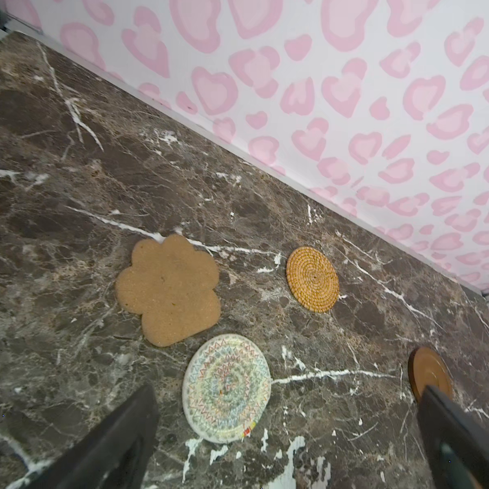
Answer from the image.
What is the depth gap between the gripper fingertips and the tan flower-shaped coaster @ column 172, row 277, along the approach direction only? 8.6 inches more.
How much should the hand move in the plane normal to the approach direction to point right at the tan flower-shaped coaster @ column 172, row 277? Shift 5.2 inches left and 3.7 inches down.
